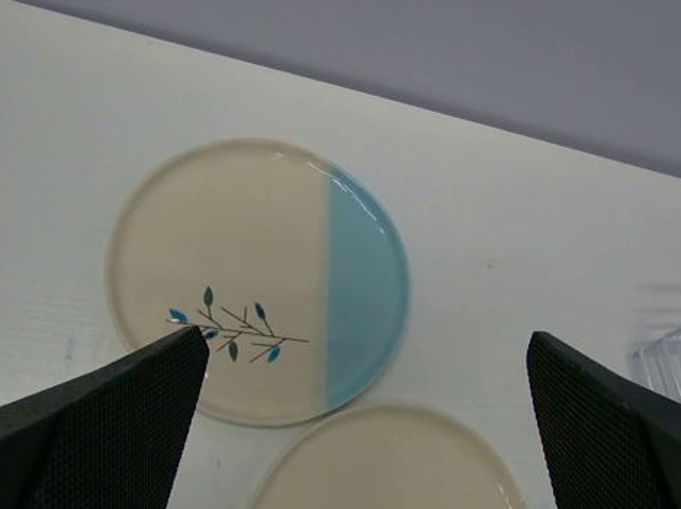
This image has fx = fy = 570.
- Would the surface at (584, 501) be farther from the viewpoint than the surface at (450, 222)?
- no
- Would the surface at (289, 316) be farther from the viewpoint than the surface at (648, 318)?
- no
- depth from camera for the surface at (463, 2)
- roughly 16.3 inches
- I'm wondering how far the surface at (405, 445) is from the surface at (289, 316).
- roughly 4.7 inches
